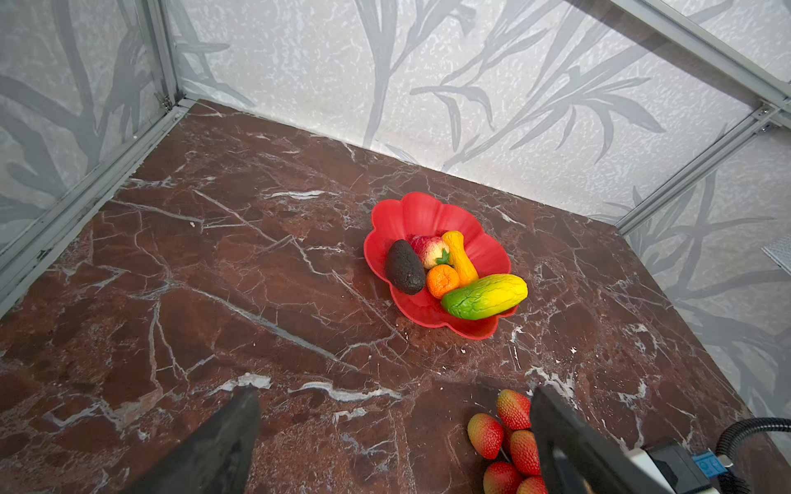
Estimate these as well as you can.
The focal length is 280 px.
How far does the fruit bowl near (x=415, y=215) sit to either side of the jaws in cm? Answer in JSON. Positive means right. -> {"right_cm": 4.5}
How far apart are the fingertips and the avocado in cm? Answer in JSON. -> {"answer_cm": 29.1}
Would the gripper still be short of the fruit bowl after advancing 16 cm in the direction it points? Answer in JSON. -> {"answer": true}
